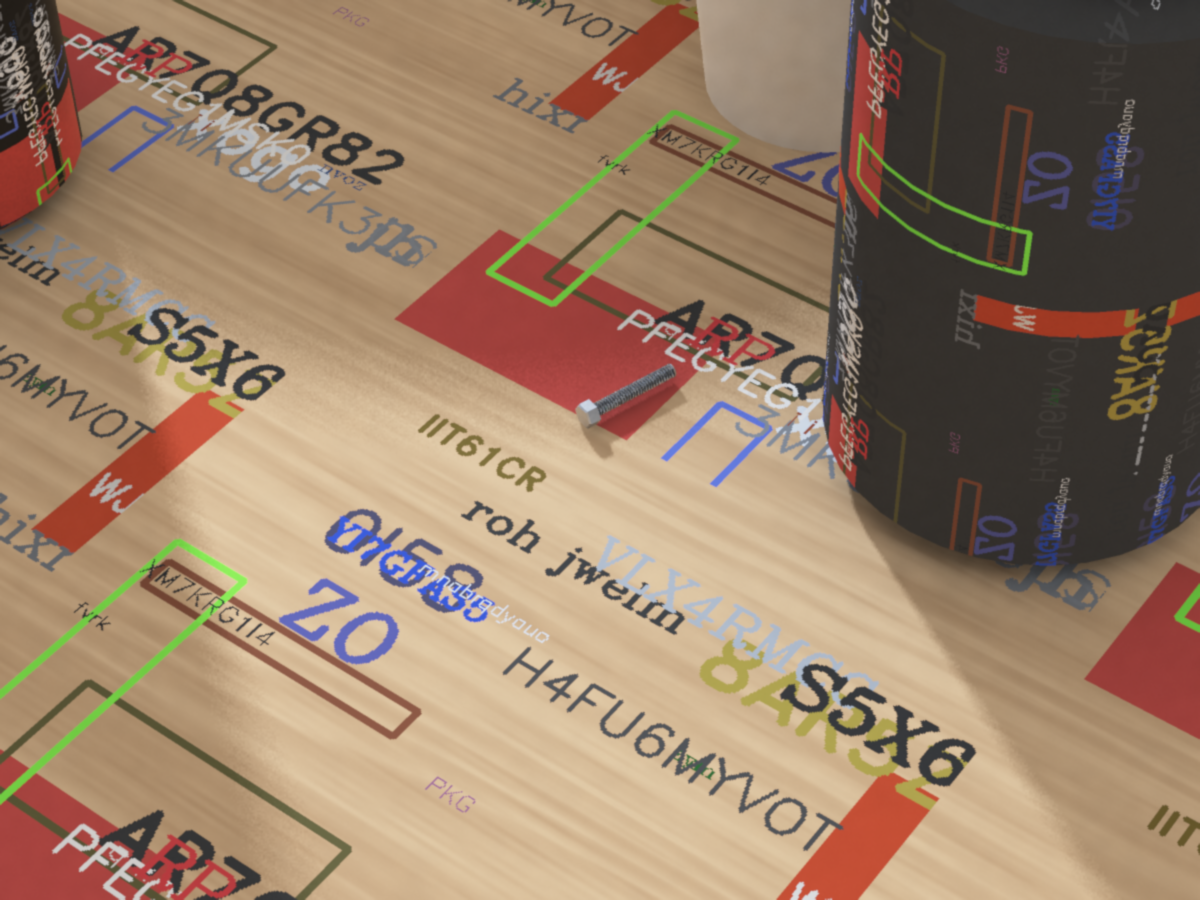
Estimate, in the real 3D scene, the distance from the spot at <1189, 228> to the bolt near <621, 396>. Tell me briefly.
The spot at <1189, 228> and the bolt near <621, 396> sit about 131 mm from each other.
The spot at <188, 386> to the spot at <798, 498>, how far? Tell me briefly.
The spot at <188, 386> and the spot at <798, 498> are 125 mm apart.
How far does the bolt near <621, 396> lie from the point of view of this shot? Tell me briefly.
From where the picture was taken, the bolt near <621, 396> is about 507 mm away.
